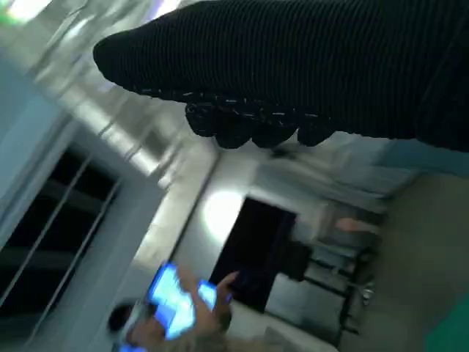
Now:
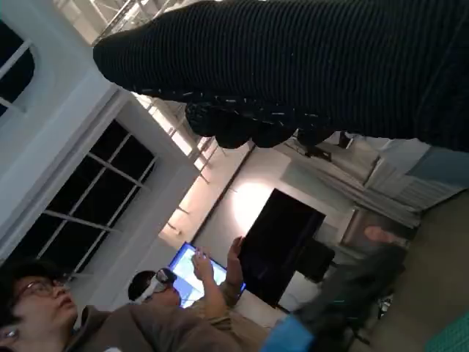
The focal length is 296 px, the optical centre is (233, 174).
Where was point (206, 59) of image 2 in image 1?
on the gripper
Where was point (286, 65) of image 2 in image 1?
on the gripper
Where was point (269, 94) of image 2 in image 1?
on the gripper
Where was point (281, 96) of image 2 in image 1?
on the gripper
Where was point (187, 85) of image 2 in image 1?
on the gripper
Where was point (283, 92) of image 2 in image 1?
on the gripper
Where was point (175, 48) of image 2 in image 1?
on the gripper
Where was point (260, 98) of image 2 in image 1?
on the gripper
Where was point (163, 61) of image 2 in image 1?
on the gripper
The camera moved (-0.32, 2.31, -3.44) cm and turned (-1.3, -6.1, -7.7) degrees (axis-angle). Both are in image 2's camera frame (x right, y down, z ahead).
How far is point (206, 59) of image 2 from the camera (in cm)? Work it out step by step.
Same point in image 1: it moves with the camera, so can't triangulate
Depth ≈ 6.7 cm
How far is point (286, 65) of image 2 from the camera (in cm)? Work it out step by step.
Same point in image 1: it moves with the camera, so can't triangulate
Depth ≈ 6.1 cm
